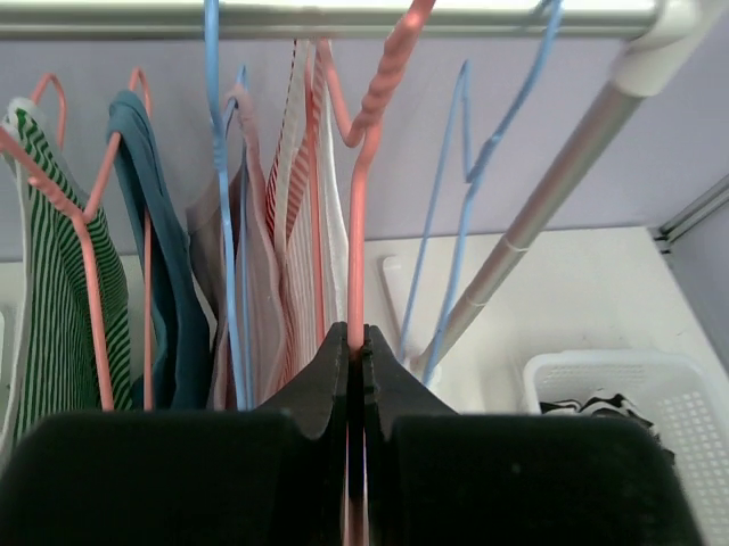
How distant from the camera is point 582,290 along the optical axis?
747mm

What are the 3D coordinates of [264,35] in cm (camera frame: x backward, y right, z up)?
(-14.5, -3.3, 7.9)

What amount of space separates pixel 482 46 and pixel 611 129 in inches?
10.63

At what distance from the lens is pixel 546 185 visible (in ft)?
0.892

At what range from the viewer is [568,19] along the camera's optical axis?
0.163m

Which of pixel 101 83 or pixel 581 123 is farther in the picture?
pixel 101 83

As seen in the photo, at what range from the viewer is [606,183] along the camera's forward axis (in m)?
0.701

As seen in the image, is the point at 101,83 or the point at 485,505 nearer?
the point at 485,505

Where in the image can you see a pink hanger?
(359, 205)

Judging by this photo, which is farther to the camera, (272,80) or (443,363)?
(443,363)

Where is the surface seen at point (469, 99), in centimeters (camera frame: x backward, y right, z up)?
(-49.2, 11.5, 19.8)

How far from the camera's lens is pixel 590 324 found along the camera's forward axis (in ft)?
2.348

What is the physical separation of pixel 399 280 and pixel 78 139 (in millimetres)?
442

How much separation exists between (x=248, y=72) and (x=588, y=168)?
1.051ft

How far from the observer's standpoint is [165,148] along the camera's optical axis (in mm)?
491

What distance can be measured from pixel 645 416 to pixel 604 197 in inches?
13.84

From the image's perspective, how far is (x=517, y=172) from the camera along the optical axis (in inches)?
25.14

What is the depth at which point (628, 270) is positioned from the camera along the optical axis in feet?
2.575
